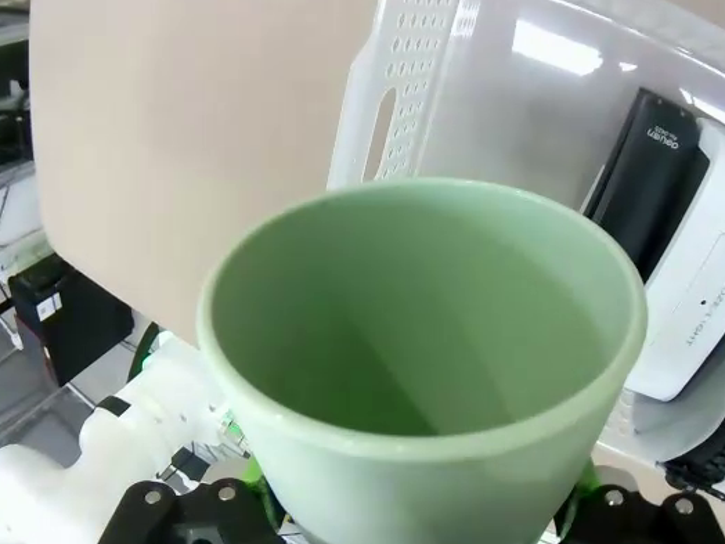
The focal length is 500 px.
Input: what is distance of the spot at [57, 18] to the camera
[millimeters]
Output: Roughly 417 millimeters.
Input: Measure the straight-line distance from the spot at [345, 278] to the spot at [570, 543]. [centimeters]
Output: Roughly 8.3 centimeters.
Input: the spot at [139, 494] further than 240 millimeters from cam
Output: No.
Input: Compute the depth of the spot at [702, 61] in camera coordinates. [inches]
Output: Roughly 7.5 inches.
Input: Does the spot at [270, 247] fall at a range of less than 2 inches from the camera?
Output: No.
